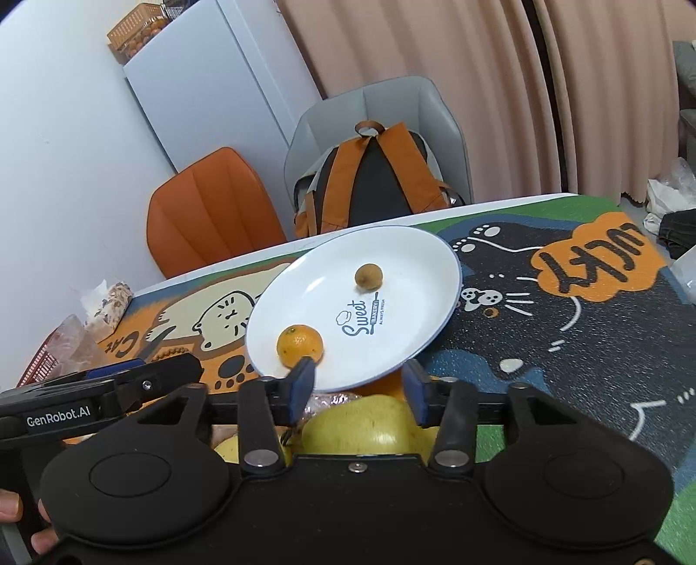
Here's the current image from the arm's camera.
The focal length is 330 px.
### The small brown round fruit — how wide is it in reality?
0.028m

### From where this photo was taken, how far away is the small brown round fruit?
0.317m

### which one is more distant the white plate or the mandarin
the white plate

